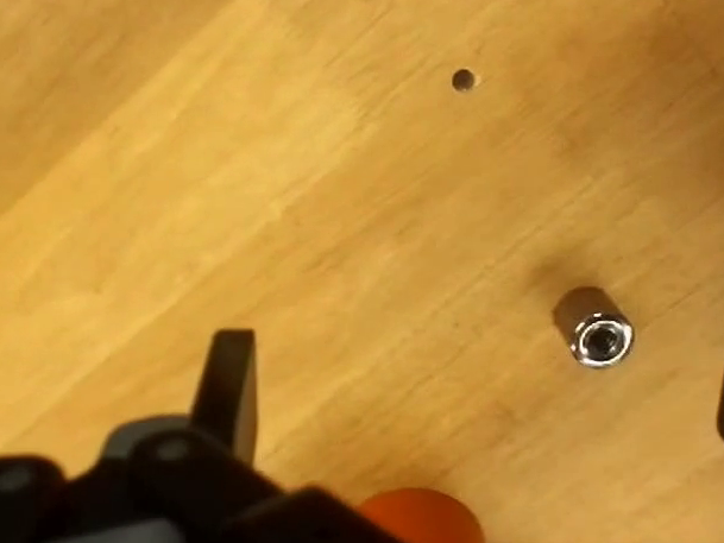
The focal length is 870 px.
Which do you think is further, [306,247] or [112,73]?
[306,247]

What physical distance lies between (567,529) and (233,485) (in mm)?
373

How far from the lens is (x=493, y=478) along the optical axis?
0.432m

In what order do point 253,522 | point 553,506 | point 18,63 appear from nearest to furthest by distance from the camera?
point 253,522, point 18,63, point 553,506

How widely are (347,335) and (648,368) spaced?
14.2 cm

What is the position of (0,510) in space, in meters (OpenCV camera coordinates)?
(-0.041, 0.027, 0.099)

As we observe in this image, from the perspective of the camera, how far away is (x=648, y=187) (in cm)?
37.8

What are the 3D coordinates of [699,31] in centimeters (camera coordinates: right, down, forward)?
(13.6, -9.7, 35.5)

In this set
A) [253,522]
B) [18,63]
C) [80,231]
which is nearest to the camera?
[253,522]

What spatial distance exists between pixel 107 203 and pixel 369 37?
132 mm

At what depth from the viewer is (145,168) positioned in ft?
1.205

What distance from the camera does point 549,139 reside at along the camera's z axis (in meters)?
0.369

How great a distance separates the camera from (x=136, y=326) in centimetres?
39.5

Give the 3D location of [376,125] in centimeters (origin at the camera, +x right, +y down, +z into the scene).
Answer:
(0.6, -6.1, 36.4)

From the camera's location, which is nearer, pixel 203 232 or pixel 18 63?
pixel 18 63

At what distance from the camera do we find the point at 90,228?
0.376 metres

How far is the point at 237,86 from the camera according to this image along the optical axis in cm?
35.6

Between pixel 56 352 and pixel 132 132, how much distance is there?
11.1 cm

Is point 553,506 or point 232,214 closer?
point 232,214

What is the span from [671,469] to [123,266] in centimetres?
28.0

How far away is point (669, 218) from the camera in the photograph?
0.384 metres

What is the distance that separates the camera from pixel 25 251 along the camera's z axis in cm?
37.9
